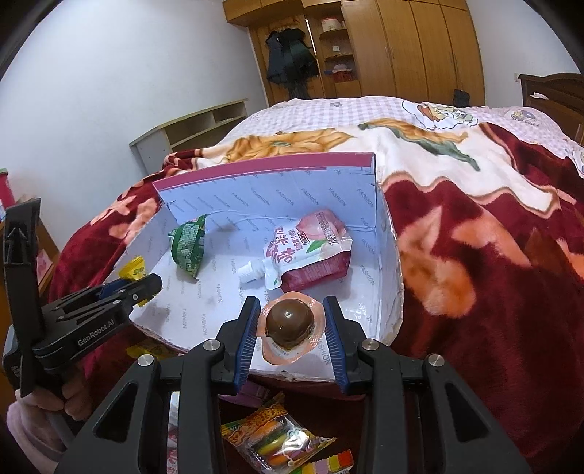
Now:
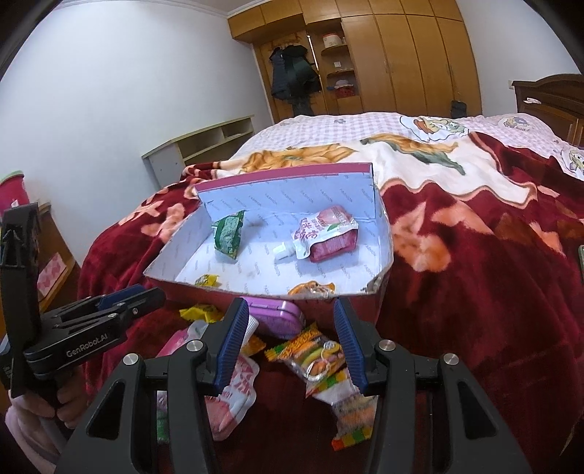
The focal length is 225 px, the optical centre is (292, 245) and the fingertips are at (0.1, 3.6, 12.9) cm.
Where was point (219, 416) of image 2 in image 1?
out of view
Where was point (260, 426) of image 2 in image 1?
out of view
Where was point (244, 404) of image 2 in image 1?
out of view
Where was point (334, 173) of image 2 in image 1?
[320, 167]
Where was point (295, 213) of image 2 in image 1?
[271, 217]
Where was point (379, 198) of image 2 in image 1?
[382, 203]
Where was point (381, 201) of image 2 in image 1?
[386, 210]
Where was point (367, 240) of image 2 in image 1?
[363, 260]
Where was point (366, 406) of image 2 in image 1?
out of view
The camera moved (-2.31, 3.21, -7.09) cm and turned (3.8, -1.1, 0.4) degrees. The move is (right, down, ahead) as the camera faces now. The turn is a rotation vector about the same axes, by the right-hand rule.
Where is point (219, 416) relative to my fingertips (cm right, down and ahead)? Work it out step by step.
In image 1: out of view, so can't triangulate
Depth ≈ 11.6 cm
Right of the camera ≈ -5.1 cm
Down from the camera ≈ 11.8 cm
Offset = (right, down, depth) − fingertips = (-5.1, 11.8, 11.6) − (0.1, 3.6, 12.9) = (-5.2, 8.2, -1.3) cm
Would closing now pinch that exact spot? no
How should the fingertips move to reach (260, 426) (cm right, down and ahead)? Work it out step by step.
In image 1: out of view, so can't triangulate
Depth ≈ 12.5 cm
Right of the camera ≈ -2.4 cm
Down from the camera ≈ 13.3 cm
Offset = (right, down, depth) − fingertips = (-2.4, 13.3, 12.5) − (0.1, 3.6, 12.9) = (-2.5, 9.7, -0.4) cm
Would closing now pinch that exact spot? no
